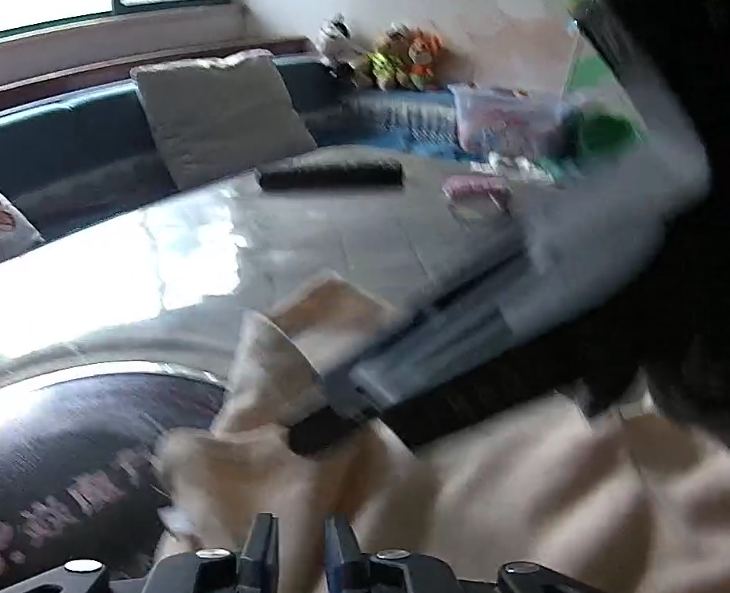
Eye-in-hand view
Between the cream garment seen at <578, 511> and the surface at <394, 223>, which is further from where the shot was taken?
surface at <394, 223>
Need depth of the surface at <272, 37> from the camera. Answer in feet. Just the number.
9.7
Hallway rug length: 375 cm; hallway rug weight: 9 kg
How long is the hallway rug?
375 cm
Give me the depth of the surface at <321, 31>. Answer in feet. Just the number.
9.0
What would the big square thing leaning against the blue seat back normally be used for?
It is a cushion, normally used for leaning on or resting against while sitting.
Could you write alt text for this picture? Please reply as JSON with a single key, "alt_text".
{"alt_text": "A robot arm reaches over tan fabric on a shiny table, with a blue sofa and soft toys in the background."}
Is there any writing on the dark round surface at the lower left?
Yes, there is.
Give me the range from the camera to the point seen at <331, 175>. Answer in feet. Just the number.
2.2
